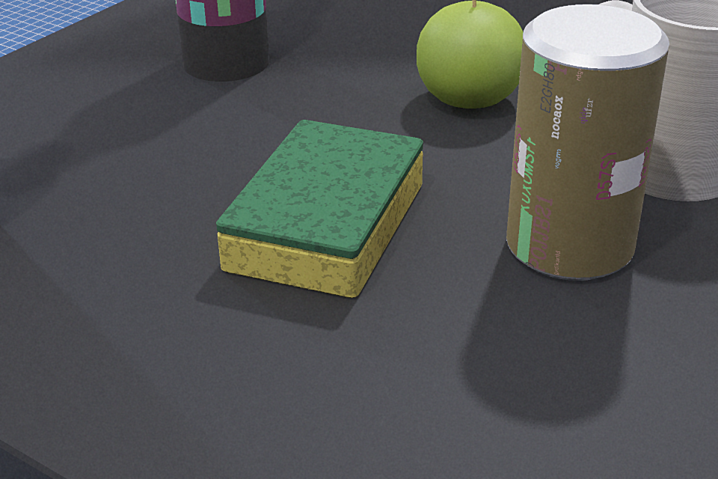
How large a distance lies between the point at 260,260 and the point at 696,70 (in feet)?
0.799

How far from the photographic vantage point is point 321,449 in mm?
442

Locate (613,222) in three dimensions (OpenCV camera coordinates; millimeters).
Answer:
(122, -8, 514)

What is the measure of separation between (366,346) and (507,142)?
0.684ft

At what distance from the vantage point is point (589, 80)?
1.540ft

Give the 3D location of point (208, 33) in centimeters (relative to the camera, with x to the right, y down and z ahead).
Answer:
(-9.9, -13.6, 70.4)

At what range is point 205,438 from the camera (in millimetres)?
448

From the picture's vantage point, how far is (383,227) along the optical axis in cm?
54.5

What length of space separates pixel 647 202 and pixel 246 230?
0.227m

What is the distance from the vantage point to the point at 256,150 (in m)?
0.647

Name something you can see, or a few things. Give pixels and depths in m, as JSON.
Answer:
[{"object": "can", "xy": [583, 138], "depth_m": 0.486}]

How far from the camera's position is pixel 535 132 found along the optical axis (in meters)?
0.499

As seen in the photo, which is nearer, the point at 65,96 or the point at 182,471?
the point at 182,471

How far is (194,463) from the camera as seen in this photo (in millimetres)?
437

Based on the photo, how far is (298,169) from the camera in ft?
1.865

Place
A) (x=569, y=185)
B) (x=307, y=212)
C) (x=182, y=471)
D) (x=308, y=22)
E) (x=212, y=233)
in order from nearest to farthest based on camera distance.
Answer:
(x=182, y=471), (x=569, y=185), (x=307, y=212), (x=212, y=233), (x=308, y=22)

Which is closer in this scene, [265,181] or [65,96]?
[265,181]

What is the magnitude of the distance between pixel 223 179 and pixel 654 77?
0.841 feet
